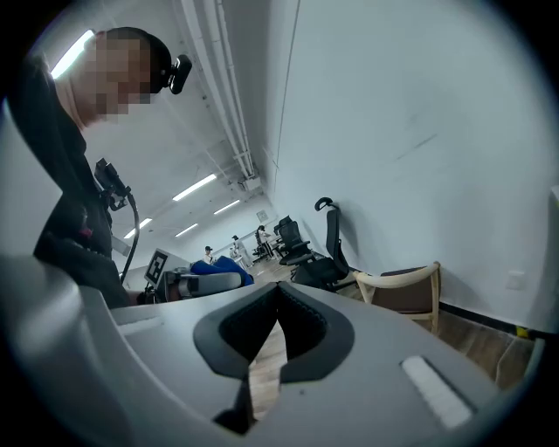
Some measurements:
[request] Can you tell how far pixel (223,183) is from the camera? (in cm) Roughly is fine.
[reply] 414 cm.
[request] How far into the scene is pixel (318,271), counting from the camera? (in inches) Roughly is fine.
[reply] 52 in.
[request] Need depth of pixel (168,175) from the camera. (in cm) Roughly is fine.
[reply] 248 cm.
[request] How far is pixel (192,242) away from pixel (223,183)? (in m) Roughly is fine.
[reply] 2.72 m.
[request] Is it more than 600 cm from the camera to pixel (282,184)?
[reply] No.
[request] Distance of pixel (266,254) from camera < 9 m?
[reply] Yes.
